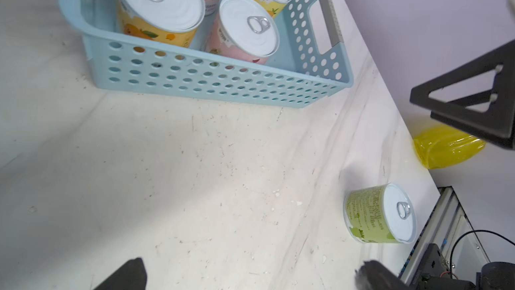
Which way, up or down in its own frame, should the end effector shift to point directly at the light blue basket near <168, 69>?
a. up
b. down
a.
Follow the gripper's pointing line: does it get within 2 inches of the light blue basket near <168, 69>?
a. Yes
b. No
b.
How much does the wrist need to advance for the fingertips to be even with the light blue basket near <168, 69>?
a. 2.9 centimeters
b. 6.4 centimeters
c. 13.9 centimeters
c.
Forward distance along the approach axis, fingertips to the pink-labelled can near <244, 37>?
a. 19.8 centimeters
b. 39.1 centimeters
a.
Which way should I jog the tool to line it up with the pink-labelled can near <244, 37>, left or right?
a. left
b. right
a.
